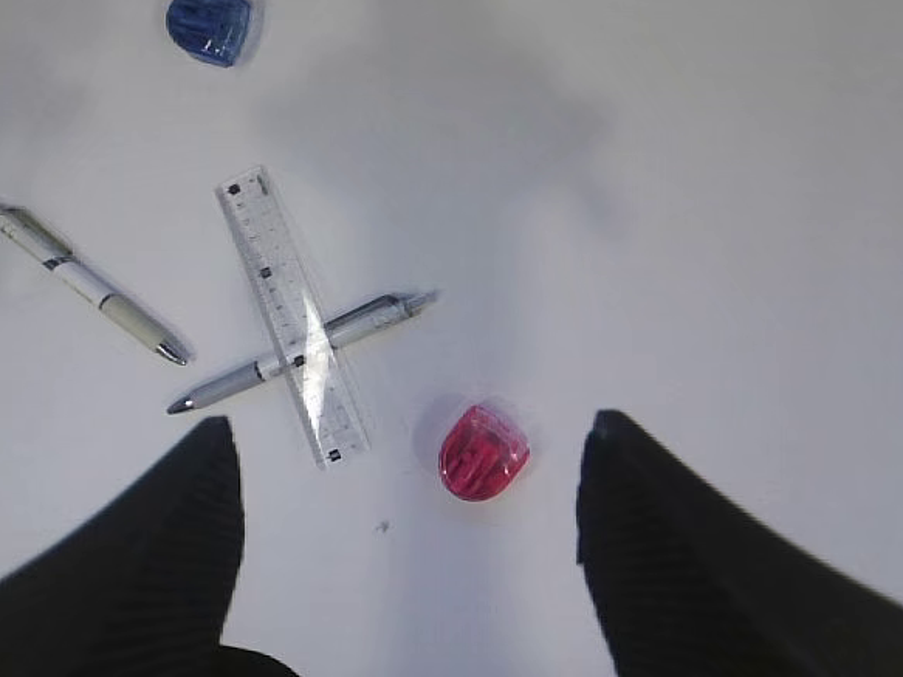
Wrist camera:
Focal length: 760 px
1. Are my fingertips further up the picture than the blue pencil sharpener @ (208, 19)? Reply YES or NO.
NO
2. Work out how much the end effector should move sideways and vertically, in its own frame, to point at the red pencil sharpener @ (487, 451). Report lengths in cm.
Right 4.3 cm and down 15.3 cm
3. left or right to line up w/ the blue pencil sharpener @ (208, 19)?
Left
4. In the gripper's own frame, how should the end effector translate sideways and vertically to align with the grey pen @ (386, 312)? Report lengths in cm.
Left 0.5 cm and down 10.1 cm
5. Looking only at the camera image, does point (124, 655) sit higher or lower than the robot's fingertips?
Lower
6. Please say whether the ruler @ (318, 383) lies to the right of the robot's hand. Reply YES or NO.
NO
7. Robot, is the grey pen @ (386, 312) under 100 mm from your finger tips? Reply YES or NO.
NO
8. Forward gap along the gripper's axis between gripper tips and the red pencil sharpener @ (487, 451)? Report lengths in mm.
195 mm
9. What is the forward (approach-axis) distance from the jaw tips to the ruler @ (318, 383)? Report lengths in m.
0.234 m
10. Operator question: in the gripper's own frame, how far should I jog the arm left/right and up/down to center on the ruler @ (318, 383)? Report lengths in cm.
Left 4.0 cm and down 13.9 cm
